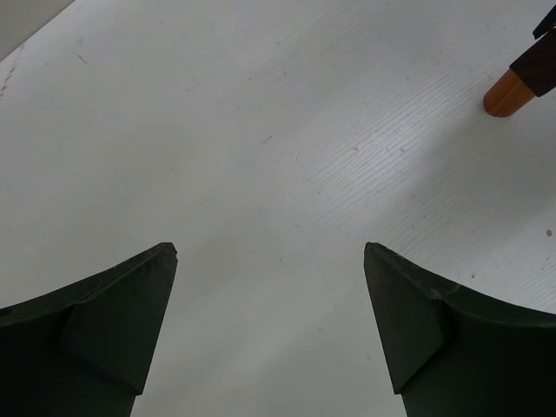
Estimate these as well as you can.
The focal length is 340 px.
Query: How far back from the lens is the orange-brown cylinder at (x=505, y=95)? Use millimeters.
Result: 264mm
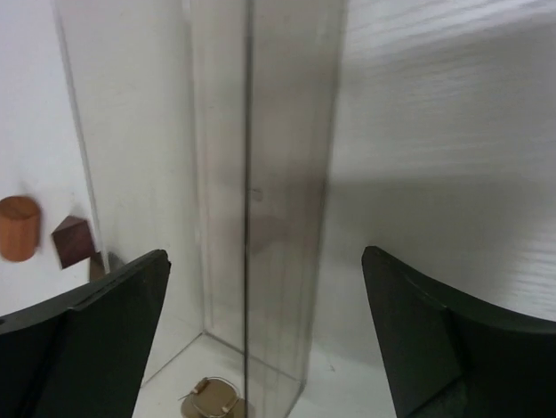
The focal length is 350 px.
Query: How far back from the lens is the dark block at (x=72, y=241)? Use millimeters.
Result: 266mm
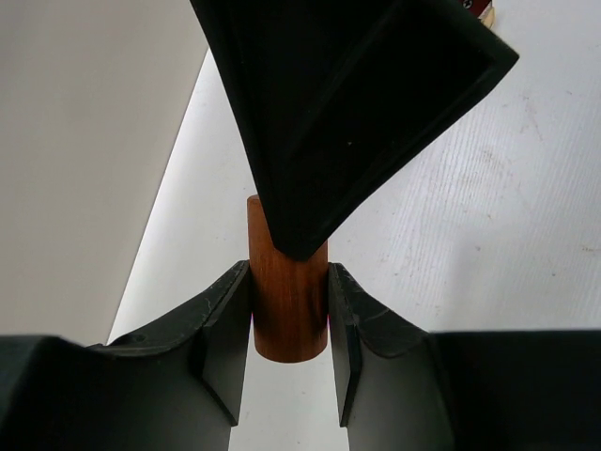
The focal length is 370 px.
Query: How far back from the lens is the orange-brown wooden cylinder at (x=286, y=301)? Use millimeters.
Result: 129mm
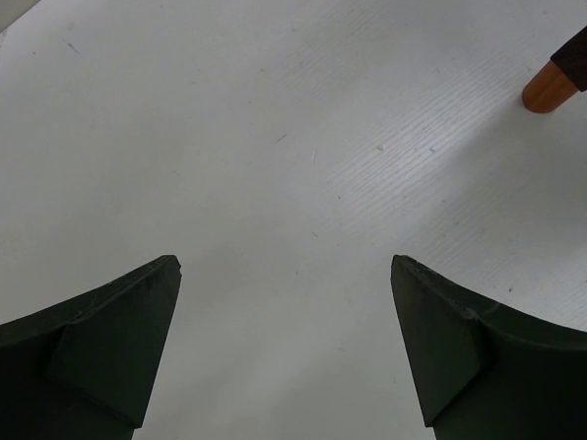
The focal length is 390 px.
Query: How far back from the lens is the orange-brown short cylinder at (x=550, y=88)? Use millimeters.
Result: 264mm
